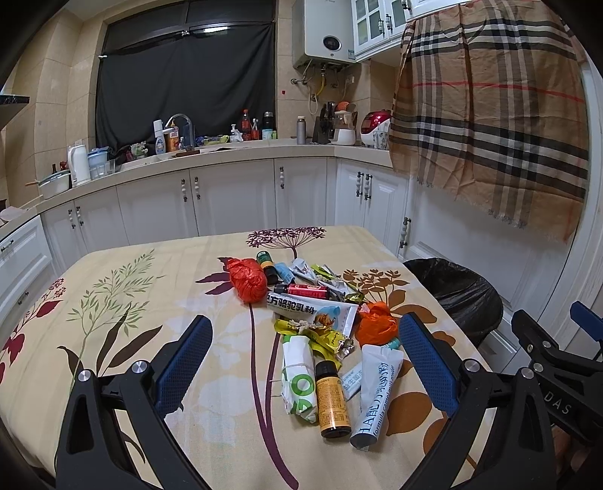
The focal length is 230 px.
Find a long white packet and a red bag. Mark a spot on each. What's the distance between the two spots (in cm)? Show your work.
Long white packet: pixel (381, 363), depth ≈ 18.1 cm
Red bag: pixel (248, 278), depth ≈ 28.1 cm
Difference in the image plane ≈ 15.4 cm
Depth difference = 28.1 - 18.1 = 10.0 cm
Total distance = √(difference in the image plane² + depth difference²) = √(15.4² + 10.0²) = 18.4 cm
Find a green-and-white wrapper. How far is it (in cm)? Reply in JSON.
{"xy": [298, 383], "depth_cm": 16.4}
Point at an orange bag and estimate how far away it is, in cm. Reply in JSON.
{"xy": [377, 327], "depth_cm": 21.1}
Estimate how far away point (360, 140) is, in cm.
135.6
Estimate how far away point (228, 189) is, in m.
1.108
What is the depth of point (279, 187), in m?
1.194
